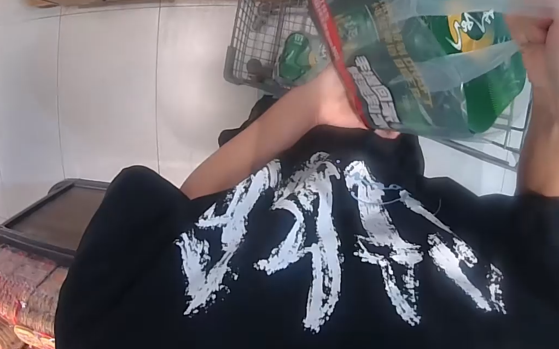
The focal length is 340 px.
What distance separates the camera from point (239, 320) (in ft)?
0.663

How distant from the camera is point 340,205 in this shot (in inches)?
12.99

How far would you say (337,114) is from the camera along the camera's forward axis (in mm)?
401

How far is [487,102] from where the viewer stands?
0.799 ft

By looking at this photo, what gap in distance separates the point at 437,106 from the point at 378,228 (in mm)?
131

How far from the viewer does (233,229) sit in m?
0.293

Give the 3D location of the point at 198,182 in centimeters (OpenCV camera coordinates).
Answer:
(-10.2, 1.2, 41.3)

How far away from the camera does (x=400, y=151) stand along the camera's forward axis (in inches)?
21.36

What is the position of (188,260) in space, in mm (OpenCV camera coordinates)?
(-70, 68, 248)

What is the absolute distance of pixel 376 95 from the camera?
329 millimetres

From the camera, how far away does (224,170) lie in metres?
0.408

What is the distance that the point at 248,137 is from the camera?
404mm

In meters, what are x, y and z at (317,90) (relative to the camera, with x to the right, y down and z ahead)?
(0.045, -0.099, 0.387)
